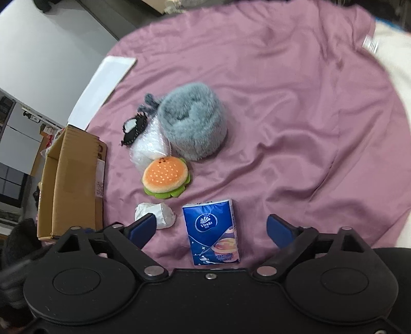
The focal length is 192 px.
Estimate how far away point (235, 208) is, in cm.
20.1
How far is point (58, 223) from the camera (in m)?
0.20
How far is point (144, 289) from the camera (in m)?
0.05
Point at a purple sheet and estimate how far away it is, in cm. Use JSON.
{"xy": [295, 108], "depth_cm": 20.5}
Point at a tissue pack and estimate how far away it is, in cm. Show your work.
Pixel: (212, 231)
Edges: (188, 237), (236, 230)
Size in the image = √((236 - 188)² + (237 - 230)²) = 49 px
Actual size ≈ 5.0 cm
Distance = focal length · actual size / size in the image = 192 · 5.0 / 49 = 19.6 cm
